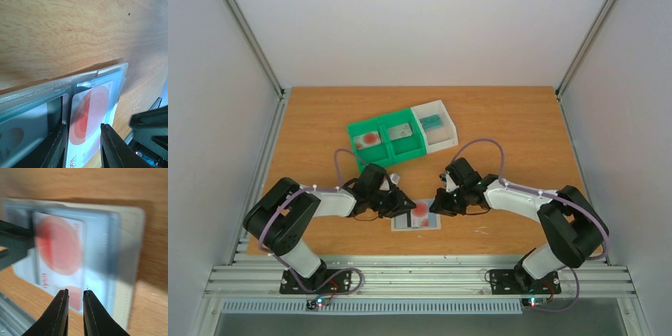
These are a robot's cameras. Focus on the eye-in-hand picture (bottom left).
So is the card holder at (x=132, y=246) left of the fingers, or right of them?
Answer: right
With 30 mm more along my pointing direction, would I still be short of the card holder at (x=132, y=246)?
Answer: Nope
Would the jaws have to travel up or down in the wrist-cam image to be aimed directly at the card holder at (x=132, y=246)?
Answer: up
